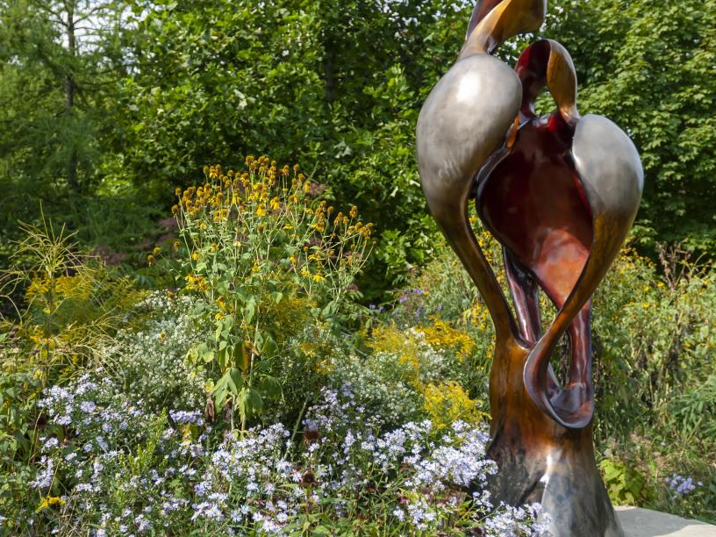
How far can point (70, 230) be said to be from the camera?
6991mm

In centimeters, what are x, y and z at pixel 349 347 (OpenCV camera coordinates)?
(-6, 51, 459)

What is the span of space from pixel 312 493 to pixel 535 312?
59.5 inches

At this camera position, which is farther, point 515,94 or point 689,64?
point 689,64

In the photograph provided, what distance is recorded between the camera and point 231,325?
3.36 m

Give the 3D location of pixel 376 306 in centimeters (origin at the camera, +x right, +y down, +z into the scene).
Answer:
(21, 43, 801)

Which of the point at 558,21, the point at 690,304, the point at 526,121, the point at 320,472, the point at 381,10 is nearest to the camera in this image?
the point at 320,472

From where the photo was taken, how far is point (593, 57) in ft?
36.7

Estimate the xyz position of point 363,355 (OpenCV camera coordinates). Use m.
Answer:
(0.04, 0.65, 5.24)

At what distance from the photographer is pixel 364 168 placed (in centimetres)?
761

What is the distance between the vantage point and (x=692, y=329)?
6.51 meters

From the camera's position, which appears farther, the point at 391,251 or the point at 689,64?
the point at 689,64

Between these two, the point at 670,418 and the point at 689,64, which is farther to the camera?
the point at 689,64

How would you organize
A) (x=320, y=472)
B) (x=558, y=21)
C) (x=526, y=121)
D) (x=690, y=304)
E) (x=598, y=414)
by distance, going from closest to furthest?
1. (x=320, y=472)
2. (x=526, y=121)
3. (x=598, y=414)
4. (x=690, y=304)
5. (x=558, y=21)

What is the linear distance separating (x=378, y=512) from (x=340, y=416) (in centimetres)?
84

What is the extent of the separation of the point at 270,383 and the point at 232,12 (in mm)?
5289

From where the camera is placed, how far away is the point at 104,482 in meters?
2.44

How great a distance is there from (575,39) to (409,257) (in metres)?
5.25

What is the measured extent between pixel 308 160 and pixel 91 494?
5639mm

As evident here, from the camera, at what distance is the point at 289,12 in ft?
25.3

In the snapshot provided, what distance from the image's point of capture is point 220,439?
3530mm

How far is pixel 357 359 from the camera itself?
172 inches

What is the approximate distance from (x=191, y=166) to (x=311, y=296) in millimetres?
3898
